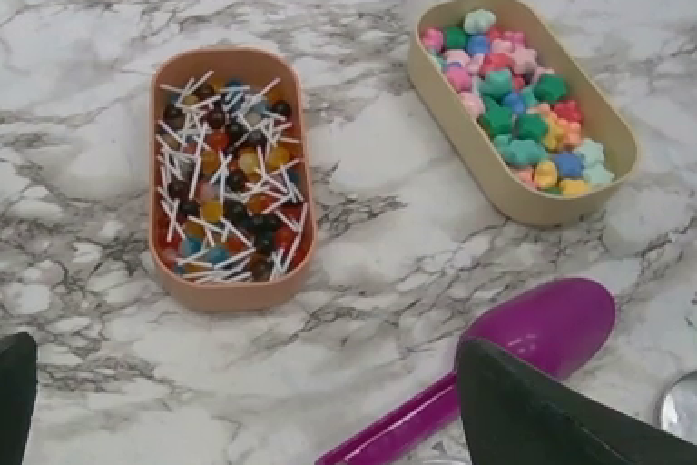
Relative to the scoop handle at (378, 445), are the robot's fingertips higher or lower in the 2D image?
The robot's fingertips are higher in the 2D image.
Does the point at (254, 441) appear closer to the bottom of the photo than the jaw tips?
Yes.
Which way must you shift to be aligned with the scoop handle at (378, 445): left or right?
It's right for the scoop handle at (378, 445).
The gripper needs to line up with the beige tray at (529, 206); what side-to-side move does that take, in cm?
It comes to 17.4 centimetres to the right.
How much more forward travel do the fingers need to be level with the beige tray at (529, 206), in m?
The beige tray at (529, 206) is 0.252 metres ahead.
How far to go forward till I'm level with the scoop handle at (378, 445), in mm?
94 millimetres or so.
